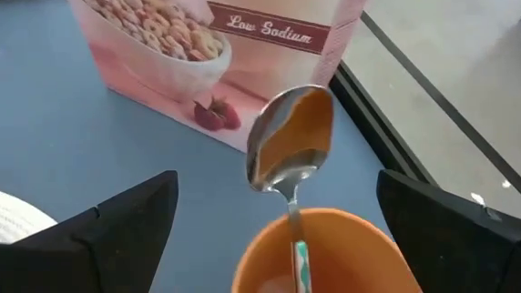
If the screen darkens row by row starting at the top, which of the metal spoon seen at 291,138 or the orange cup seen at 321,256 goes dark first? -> The metal spoon.
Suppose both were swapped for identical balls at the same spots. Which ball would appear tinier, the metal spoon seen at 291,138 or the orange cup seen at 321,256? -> The orange cup.
